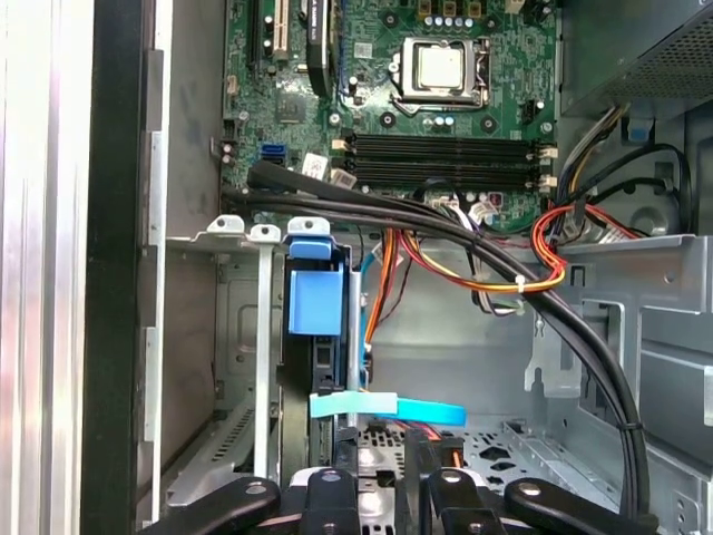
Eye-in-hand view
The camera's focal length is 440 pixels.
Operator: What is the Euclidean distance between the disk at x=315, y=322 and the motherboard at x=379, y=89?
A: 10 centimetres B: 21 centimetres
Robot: B
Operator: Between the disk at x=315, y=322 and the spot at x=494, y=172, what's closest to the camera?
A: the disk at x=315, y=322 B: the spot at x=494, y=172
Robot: A
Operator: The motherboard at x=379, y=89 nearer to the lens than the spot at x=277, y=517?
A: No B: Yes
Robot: A
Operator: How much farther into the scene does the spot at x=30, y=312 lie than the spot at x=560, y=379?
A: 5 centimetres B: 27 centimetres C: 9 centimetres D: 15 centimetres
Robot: A
